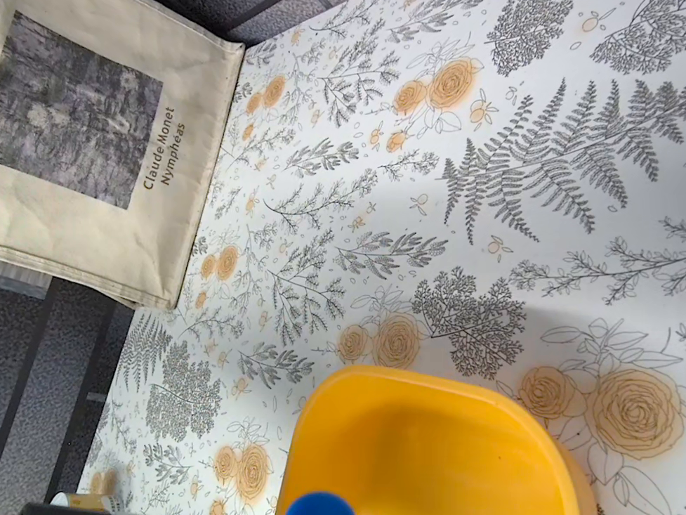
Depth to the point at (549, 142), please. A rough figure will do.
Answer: 0.31m
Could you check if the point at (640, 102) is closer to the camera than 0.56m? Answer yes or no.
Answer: Yes
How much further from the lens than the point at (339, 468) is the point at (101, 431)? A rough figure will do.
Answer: 0.31m
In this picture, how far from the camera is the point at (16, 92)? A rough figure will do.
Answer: 0.50m
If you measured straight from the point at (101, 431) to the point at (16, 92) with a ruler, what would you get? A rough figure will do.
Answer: 0.40m
